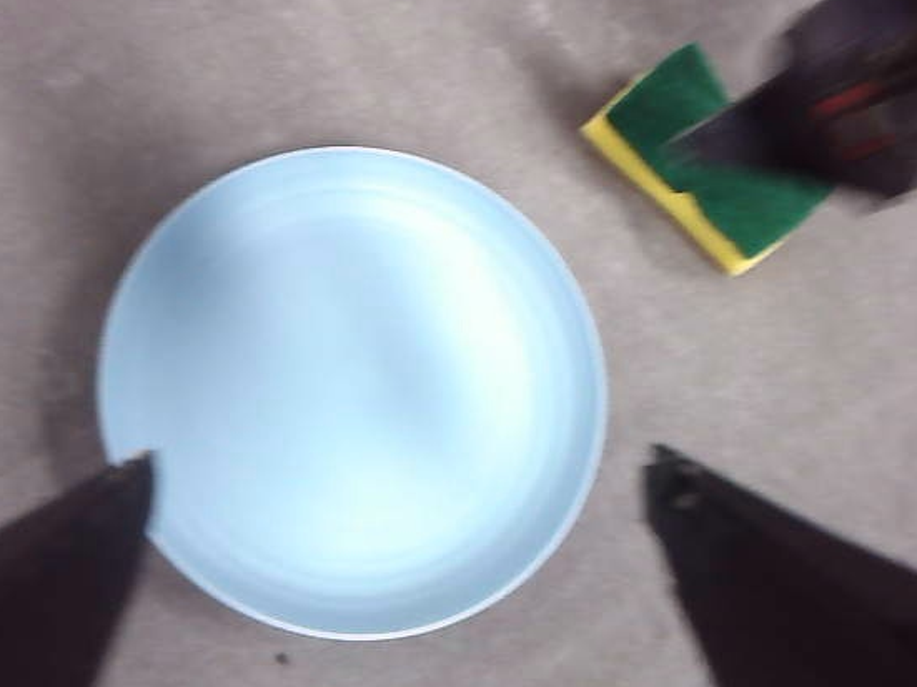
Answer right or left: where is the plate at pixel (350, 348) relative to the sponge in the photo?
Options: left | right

left

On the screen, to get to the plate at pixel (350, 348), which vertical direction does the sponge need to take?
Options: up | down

down

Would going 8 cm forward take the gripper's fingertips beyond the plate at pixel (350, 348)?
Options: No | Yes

No

